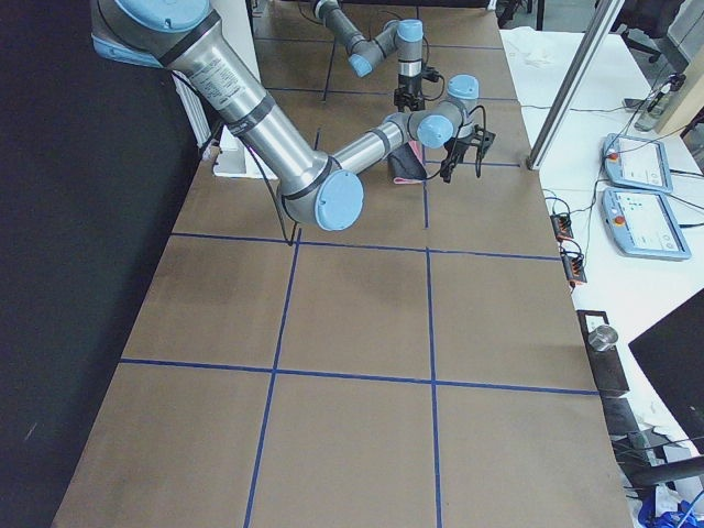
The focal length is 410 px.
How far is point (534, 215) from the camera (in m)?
1.32
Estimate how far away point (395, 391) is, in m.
0.99
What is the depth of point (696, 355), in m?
0.82
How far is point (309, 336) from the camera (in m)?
1.08
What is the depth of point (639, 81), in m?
1.95
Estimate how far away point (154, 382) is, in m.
1.01
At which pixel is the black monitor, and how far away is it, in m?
(670, 353), 0.882 m
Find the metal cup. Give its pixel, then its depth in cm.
(600, 339), 107.9 cm
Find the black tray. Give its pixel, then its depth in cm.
(606, 365), 106.9 cm
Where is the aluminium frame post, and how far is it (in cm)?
(604, 21), 101.7 cm
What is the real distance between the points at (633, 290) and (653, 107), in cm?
88.1
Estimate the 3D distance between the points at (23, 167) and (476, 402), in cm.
108.5
